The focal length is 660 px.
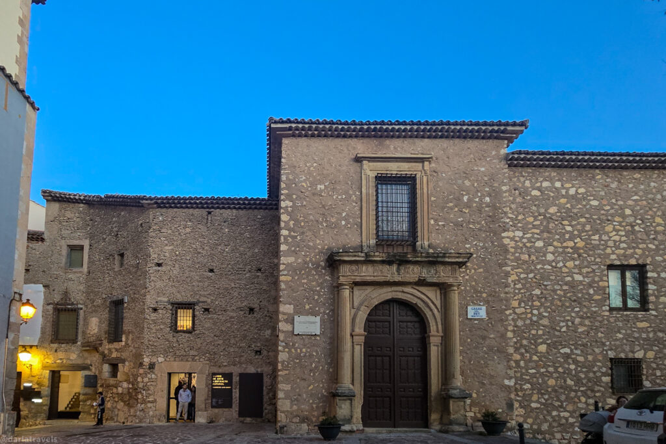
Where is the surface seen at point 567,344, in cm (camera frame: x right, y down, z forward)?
(607, 317, 1706)

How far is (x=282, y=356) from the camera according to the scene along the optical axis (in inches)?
642

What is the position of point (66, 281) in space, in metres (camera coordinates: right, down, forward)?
(-9.28, 2.08, 22.91)

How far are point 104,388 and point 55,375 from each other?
2.94m

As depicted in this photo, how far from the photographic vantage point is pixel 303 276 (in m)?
16.8

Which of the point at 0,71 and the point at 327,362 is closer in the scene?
the point at 0,71

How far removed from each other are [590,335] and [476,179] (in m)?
5.02

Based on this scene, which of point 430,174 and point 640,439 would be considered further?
point 430,174

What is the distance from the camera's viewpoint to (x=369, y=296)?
16609 mm

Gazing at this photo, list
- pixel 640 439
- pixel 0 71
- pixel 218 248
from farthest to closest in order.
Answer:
pixel 218 248, pixel 0 71, pixel 640 439

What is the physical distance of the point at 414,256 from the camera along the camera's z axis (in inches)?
645

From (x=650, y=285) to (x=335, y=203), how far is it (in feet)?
28.3

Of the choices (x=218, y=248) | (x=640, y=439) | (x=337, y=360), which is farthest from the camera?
(x=218, y=248)

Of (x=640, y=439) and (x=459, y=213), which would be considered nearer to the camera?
(x=640, y=439)

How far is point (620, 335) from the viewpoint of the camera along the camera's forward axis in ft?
56.4

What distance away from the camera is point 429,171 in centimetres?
1742

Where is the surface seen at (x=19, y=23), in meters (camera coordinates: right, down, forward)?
(-7.02, -4.44, 14.74)

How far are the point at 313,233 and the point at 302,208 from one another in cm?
72

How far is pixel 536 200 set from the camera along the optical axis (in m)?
17.7

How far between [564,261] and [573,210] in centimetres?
143

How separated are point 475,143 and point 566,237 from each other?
349cm

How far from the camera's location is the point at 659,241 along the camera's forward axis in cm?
1769

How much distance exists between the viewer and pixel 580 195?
17766 mm
